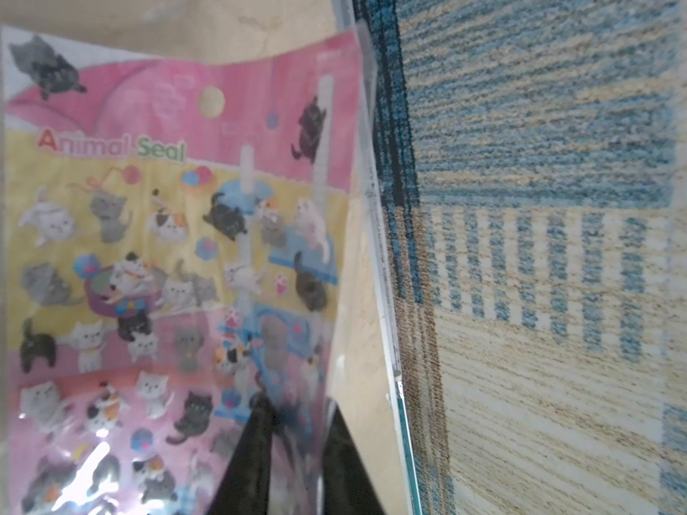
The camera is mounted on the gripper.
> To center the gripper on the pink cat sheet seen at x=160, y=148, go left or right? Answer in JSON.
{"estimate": "left"}
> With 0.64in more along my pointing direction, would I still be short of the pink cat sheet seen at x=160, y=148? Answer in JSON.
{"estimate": true}
